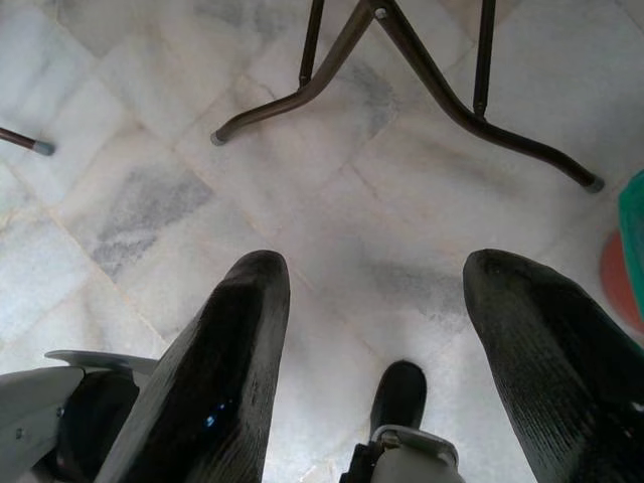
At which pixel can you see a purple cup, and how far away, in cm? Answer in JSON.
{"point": null, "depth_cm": null}
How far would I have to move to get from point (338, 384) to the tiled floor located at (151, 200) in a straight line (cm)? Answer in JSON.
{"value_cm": 48.6}
